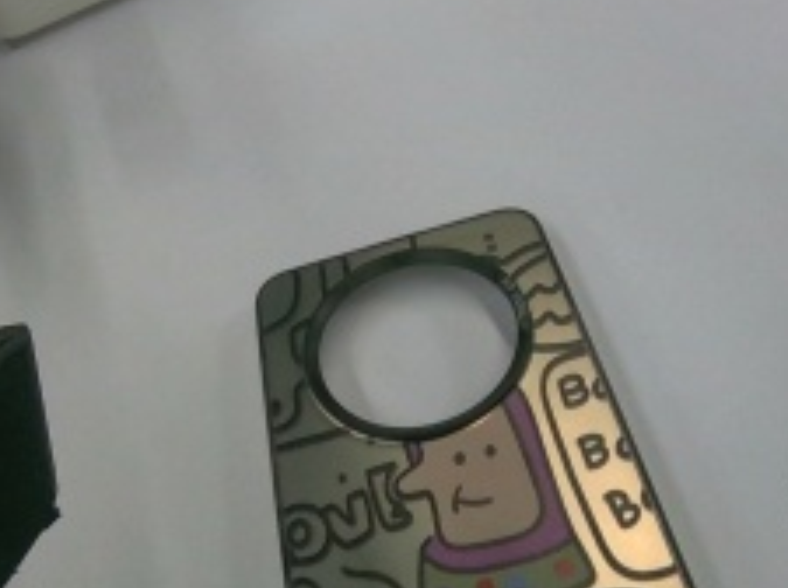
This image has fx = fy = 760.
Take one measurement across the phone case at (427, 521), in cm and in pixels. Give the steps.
True span ≈ 7.9 cm
Endpoints: (280, 540), (652, 494)
Span in the image = √((652 - 280)² + (540 - 494)²) = 375 px
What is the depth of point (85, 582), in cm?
18.4
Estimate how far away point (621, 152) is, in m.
0.222
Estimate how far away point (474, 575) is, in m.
0.154
